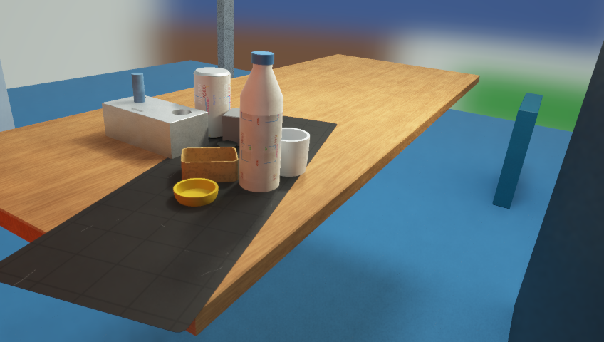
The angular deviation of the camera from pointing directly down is 66°.
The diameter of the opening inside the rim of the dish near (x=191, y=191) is 5.2 centimeters.
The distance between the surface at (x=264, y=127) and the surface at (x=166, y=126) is 20.0 centimeters.
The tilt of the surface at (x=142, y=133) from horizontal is 90°.
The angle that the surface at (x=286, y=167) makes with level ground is 85°.
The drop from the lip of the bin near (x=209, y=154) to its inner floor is 3.1 centimeters.
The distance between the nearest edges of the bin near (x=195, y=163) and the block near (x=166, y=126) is 4.4 centimeters.
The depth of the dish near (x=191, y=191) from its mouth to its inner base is 1.3 centimeters.
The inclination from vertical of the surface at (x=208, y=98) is 0°.
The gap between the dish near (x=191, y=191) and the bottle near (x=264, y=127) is 3.9 centimeters.
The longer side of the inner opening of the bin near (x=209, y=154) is 7.9 centimeters.
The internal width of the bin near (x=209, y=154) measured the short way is 5.5 centimeters.
